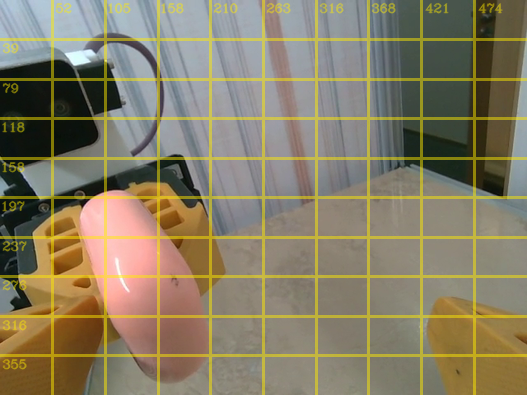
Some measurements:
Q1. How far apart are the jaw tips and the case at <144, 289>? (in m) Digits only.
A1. 0.034

